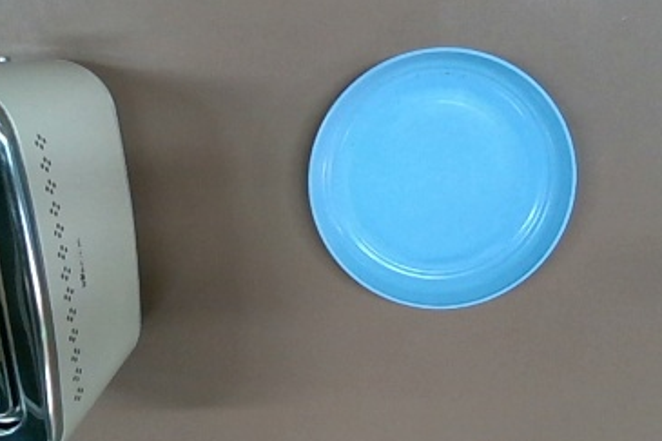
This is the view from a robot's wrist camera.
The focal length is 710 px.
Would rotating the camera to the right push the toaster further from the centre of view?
Yes.
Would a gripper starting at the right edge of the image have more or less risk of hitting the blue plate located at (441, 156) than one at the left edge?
More.
